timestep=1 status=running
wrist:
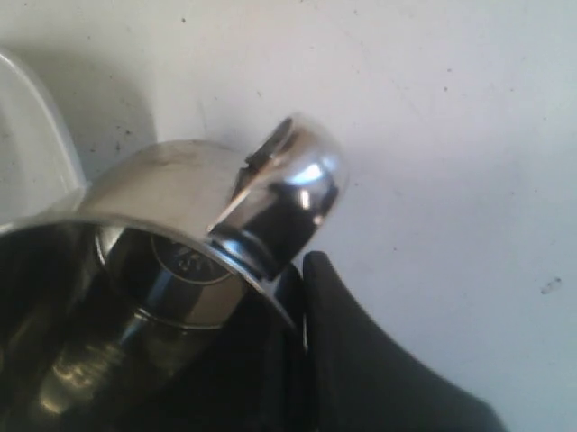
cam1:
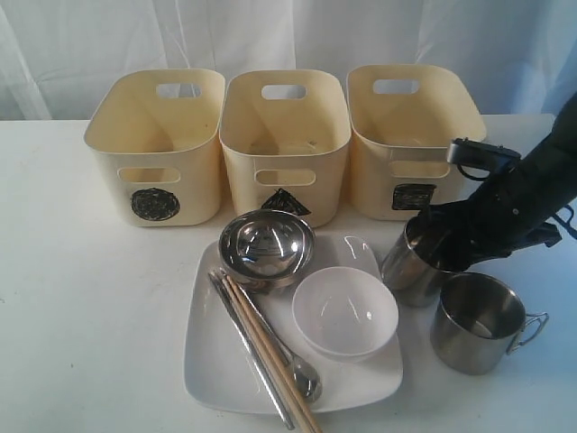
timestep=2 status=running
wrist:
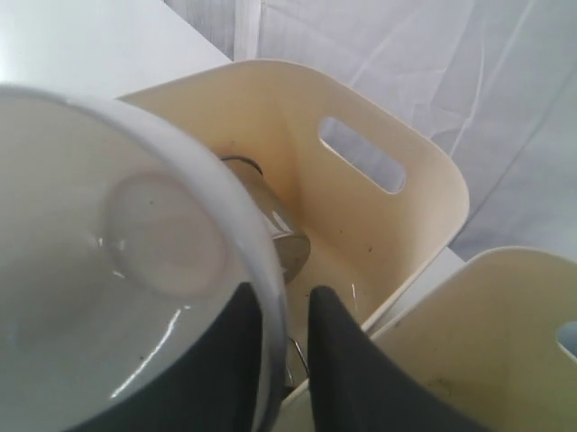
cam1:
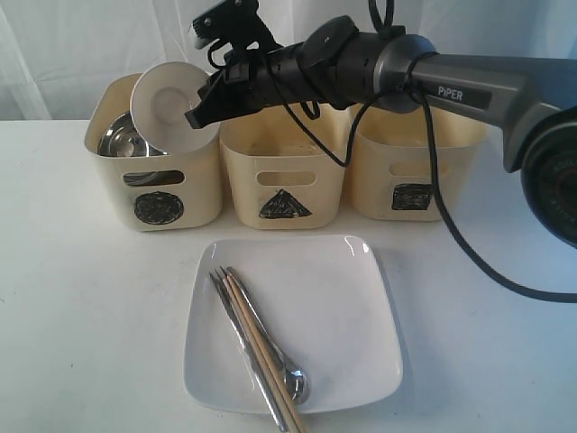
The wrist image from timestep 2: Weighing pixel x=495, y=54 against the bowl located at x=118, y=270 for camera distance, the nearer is the bowl located at x=118, y=270.
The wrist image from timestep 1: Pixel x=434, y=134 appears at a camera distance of 0.149 m.
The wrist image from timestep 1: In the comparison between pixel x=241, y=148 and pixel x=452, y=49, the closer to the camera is pixel x=452, y=49.
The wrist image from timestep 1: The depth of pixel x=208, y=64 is 0.165 m.
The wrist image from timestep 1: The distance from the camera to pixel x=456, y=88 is 0.144 m.
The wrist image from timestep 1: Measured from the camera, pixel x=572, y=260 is 0.145 m away.
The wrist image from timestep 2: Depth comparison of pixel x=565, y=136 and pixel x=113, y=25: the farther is pixel x=113, y=25.
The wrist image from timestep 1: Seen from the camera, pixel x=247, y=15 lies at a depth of 0.158 m.
